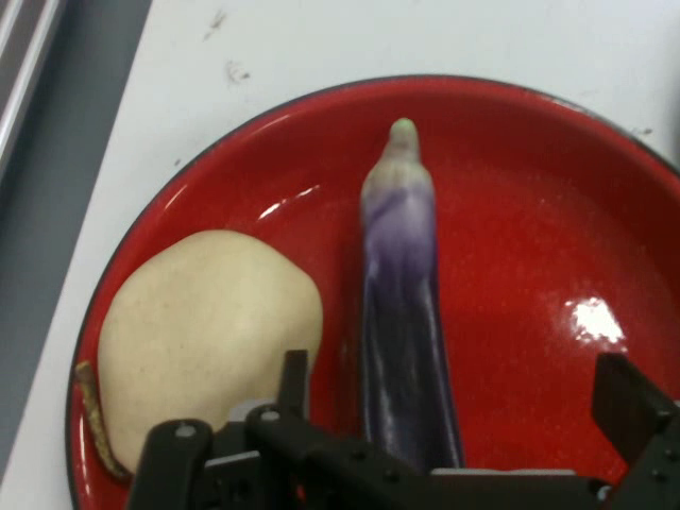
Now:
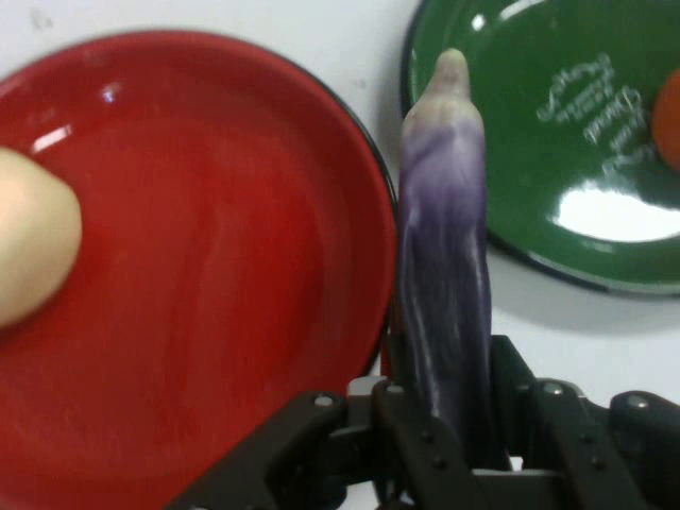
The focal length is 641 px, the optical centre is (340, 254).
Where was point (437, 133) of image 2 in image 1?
moved
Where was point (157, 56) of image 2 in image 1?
[398, 111]
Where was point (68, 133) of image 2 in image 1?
[286, 206]
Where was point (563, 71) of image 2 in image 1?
out of view
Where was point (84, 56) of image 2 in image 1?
[312, 115]
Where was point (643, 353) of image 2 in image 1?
out of view
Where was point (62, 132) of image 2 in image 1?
[279, 205]
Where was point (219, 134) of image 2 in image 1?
[472, 202]
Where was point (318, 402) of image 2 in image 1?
on the gripper
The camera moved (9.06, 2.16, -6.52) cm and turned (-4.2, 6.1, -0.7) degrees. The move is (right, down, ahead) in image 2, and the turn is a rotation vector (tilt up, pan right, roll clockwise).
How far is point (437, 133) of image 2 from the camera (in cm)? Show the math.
Match in image 1: it moved, so can't triangulate
Estimated depth ≈ 16.0 cm
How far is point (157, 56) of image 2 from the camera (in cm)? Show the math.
Match in image 1: (398, 111)
Lens distortion: small
Without the rotation = (398, 111) rotated by (4.2, -6.1, 0.7) degrees = (332, 62)
Disparity in x = 332 - 157 = 175 px
Pixels from centre = 332 - 340 = -8 px
Depth = (focal length · move right - pixels from centre · move ahead) / disparity = (641 · 9.06 - (-8) · (-6.52)) / 175 = (5807.46 - 52.16) / 175 = 5755.3 / 175 = 32.9 cm
